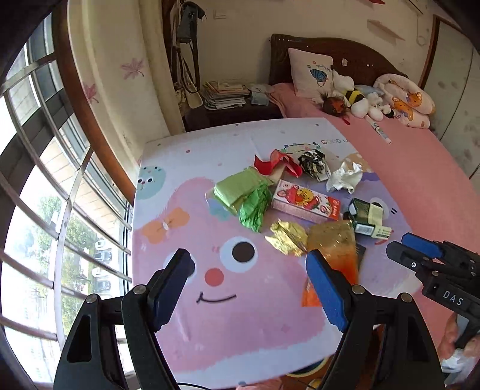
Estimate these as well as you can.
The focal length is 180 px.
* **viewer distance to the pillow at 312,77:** 927 mm
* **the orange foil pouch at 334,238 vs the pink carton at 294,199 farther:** the pink carton
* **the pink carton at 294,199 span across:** 59 mm
